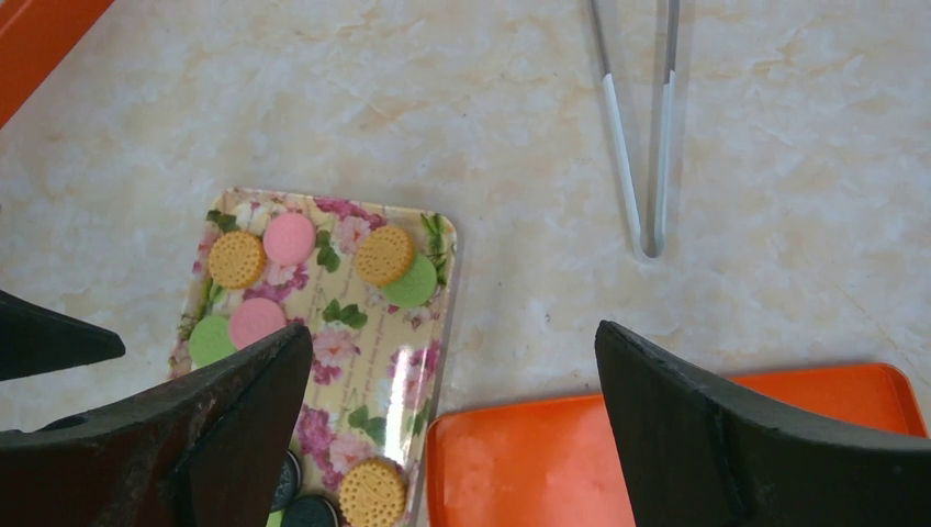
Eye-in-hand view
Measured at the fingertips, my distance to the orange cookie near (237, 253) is 0.30 m.
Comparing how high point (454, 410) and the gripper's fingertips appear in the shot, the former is lower.
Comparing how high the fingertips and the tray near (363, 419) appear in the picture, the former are higher.
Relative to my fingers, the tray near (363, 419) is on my left.
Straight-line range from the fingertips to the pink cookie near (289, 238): 0.28 m.
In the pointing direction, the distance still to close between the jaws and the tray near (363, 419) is 0.06 m.
